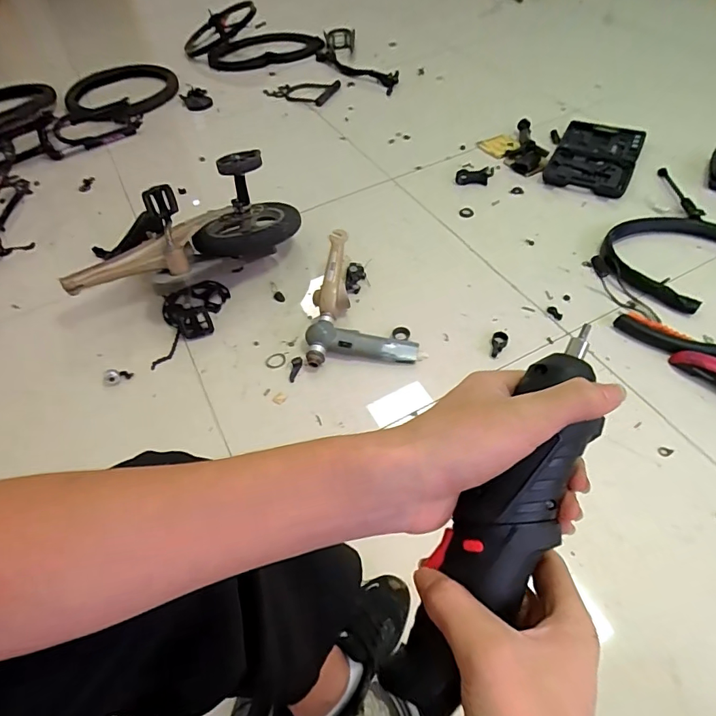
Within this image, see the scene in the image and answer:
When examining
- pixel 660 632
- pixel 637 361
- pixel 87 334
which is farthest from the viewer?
pixel 87 334

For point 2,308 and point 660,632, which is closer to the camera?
point 660,632

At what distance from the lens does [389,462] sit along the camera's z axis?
220 millimetres

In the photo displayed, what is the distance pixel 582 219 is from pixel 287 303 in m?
0.86

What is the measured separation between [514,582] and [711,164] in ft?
5.59

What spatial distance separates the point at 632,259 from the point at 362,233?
29.11 inches

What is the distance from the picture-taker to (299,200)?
1.61 metres

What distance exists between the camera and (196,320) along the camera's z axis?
119.4cm

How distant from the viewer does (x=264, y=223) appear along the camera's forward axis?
1327 millimetres

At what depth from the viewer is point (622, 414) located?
36.75 inches

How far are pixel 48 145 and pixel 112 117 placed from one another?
29.5cm

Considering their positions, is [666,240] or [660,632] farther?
[666,240]

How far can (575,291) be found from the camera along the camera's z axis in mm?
1185

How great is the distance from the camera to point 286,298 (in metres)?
1.24

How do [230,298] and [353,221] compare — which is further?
[353,221]

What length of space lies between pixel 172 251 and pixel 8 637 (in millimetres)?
1034

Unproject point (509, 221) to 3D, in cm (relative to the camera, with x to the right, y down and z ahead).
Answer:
(44.3, -39.9, 137.7)

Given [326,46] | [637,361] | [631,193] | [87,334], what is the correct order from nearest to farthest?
[637,361]
[87,334]
[631,193]
[326,46]

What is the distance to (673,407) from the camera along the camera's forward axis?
0.95 m

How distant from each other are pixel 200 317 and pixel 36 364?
40.6cm

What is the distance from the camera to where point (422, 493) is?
225 millimetres

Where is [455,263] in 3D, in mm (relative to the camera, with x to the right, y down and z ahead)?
(264, -257, 1283)

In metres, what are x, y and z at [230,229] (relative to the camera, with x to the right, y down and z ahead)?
(-0.348, -0.350, 1.286)
